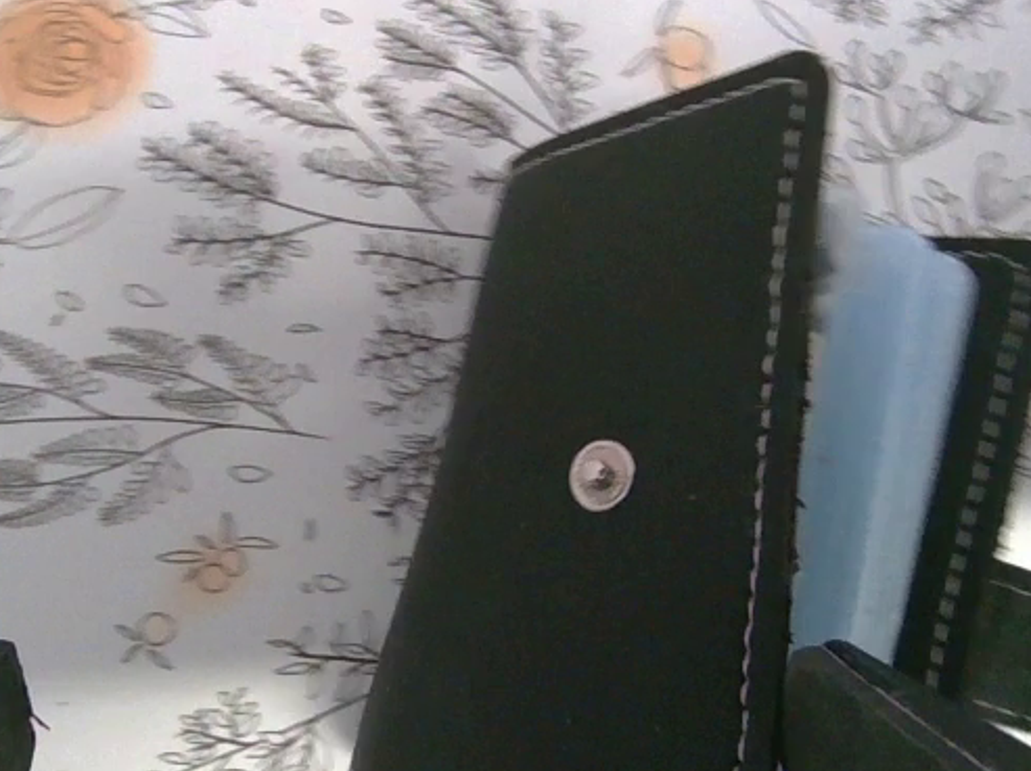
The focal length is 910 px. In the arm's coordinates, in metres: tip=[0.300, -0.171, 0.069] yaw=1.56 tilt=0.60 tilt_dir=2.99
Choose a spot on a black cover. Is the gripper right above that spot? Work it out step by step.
Black cover: at (567, 717)
Going straight down, the gripper lands at: (385, 639)
Gap right in the picture ≈ 0.021 m
Gap up in the picture ≈ -0.006 m
Picture right, in the arm's axes = (cos(yaw), sin(yaw)) = (cos(1.56), sin(1.56)) = (0.011, 1.000)
Picture up, in the arm's axes = (-sin(yaw), cos(yaw)) = (-1.000, 0.011)
Move = gap right × picture right + gap up × picture up = 0.021 × (0.011, 1.000) + (-0.006) × (-1.000, 0.011) = (0.006, 0.021) m
Target = tip + move = (0.300, -0.171) + (0.006, 0.021) = (0.306, -0.150) m
Distance to move = √(0.006² + 0.021²) = 0.022 m
Lined up (within 0.02 m)? 0.022 ≥ 0.02, so no
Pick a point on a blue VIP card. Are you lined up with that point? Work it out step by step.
Blue VIP card: at (900, 289)
Going straight down, the gripper lands at: (385, 639)
Gap right in the picture ≈ 0.066 m
Gap up in the picture ≈ 0.047 m
Picture right, in the arm's axes = (cos(yaw), sin(yaw)) = (cos(1.56), sin(1.56)) = (0.011, 1.000)
Picture up, in the arm's axes = (-sin(yaw), cos(yaw)) = (-1.000, 0.011)
Move = gap right × picture right + gap up × picture up = 0.066 × (0.011, 1.000) + 0.047 × (-1.000, 0.011) = (-0.046, 0.067) m
Target = tip + move = (0.300, -0.171) + (-0.046, 0.067) = (0.254, -0.104) m
Distance to move = √((-0.046)² + 0.067²) = 0.081 m
Lined up (within 0.02 m)? 0.081 ≥ 0.02, so no
